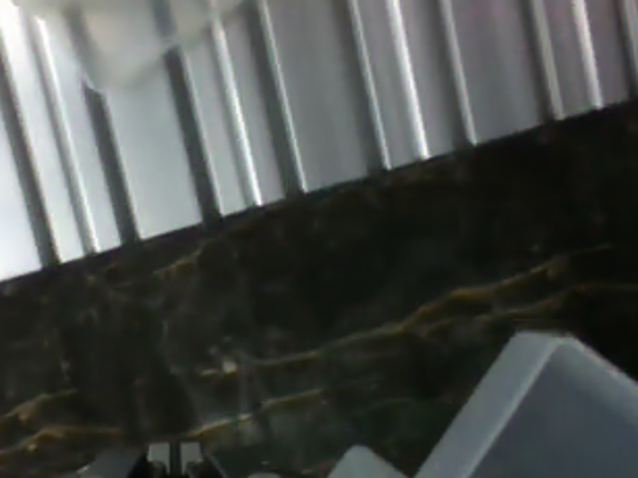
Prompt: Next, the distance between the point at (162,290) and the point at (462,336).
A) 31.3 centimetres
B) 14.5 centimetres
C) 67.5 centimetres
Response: B) 14.5 centimetres

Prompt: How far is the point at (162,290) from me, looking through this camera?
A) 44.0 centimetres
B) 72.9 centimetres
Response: A) 44.0 centimetres

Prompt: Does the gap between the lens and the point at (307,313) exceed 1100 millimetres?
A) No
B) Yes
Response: A) No

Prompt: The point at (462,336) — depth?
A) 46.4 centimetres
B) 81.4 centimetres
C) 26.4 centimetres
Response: A) 46.4 centimetres

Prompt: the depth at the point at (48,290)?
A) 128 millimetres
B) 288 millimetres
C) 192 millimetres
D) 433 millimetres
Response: D) 433 millimetres

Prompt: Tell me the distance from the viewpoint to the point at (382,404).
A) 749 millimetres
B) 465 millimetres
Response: B) 465 millimetres

